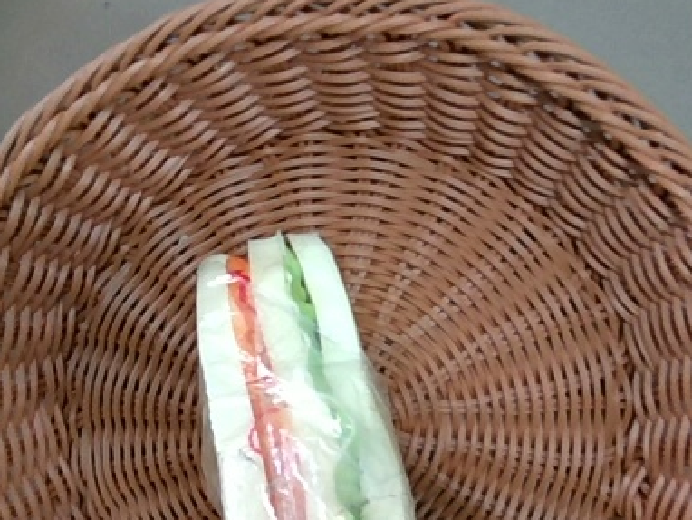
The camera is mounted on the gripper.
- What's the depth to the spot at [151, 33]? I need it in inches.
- 9.0in
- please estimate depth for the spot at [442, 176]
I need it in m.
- 0.259m
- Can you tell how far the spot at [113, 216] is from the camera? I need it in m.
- 0.258m
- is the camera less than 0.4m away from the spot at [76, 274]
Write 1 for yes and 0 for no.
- 1
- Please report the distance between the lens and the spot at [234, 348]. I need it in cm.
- 20.6cm
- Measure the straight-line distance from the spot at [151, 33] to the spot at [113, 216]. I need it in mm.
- 67mm
